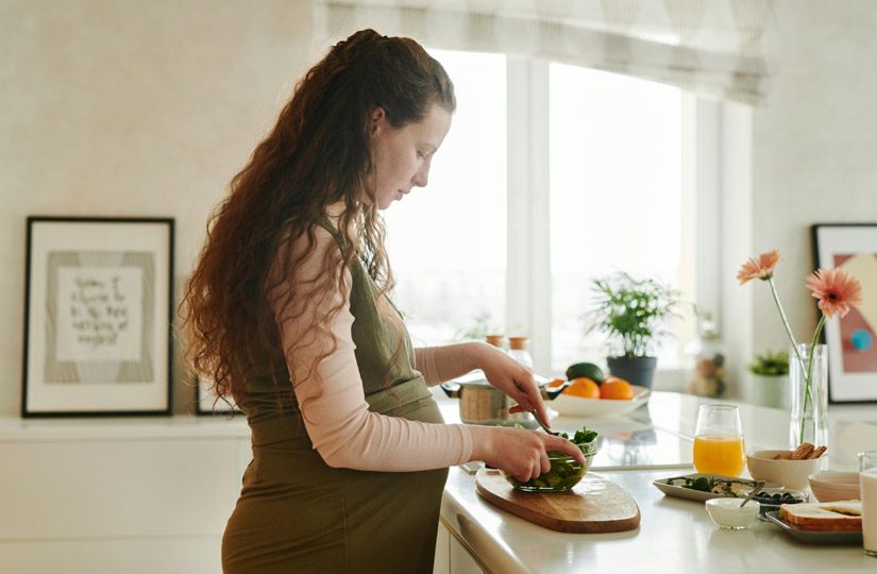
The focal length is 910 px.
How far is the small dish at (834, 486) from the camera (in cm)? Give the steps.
Edge pixels: (809, 486), (859, 484)
True size ≈ 7.1 cm
Size in pixels = √((859 − 809)² + (486 − 484)²) = 50 px
Distance = focal length × true size / size in pixels = 910 × 7.1 / 50 = 129.2 cm
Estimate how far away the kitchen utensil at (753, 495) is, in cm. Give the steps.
Edge pixels: (762, 481), (741, 507)
True size ≈ 4.8 cm
Size in pixels = √((762 − 741)² + (507 − 481)²) = 33 px
Distance = focal length × true size / size in pixels = 910 × 4.8 / 33 = 132.4 cm
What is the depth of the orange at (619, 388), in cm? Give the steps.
Edge pixels: (599, 389), (633, 389)
True size ≈ 8.8 cm
Size in pixels = 633 − 599 = 34 px
Distance = focal length × true size / size in pixels = 910 × 8.8 / 34 = 235.5 cm
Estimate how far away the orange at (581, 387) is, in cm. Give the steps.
Edge pixels: (564, 389), (600, 394)
True size ≈ 9.3 cm
Size in pixels = √((600 − 564)² + (394 − 389)²) = 36 px
Distance = focal length × true size / size in pixels = 910 × 9.3 / 36 = 235.1 cm
